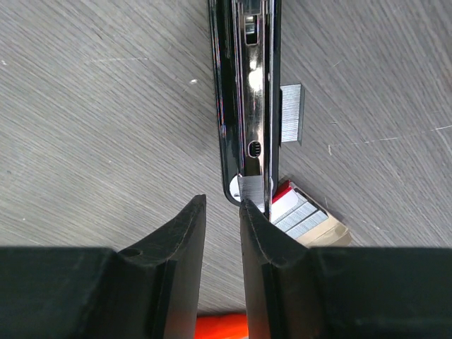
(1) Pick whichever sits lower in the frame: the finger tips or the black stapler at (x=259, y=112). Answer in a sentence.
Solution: In the frame, the finger tips appear lower than the black stapler at (x=259, y=112).
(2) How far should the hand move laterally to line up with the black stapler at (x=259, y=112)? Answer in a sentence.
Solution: I'd say 18 millimeters right.
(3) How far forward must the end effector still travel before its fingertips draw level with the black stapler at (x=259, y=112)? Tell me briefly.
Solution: 22 millimeters forward.
